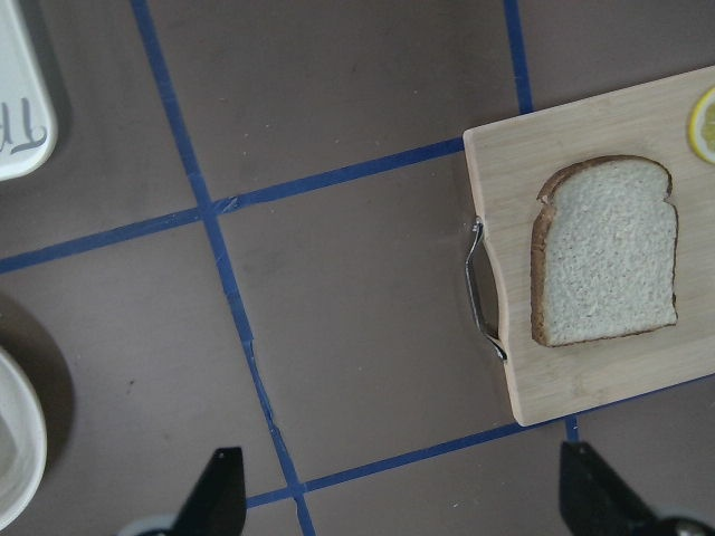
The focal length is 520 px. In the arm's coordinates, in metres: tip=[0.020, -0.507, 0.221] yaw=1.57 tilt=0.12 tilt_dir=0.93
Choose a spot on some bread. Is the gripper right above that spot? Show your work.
Bread: pixel (604, 233)
Spot straight below the gripper: (347, 290)
Gap right in the image ≈ 0.187 m
Gap up in the image ≈ 0.038 m
Image right, in the arm's axes = (cos(yaw), sin(yaw)) = (cos(1.57), sin(1.57)) = (0.001, 1.000)
Image up, in the arm's axes = (-sin(yaw), cos(yaw)) = (-1.000, 0.001)
Move = gap right · image right + gap up · image up = 0.187 · (0.001, 1.000) + 0.038 · (-1.000, 0.001) = (-0.038, 0.187) m
New position = tip + move = (0.020, -0.507) + (-0.038, 0.187) = (-0.018, -0.320) m
Distance to move = √((-0.038)² + 0.187²) = 0.191 m
Lined up (within 0.02 m)? 0.191 ≥ 0.02, so no
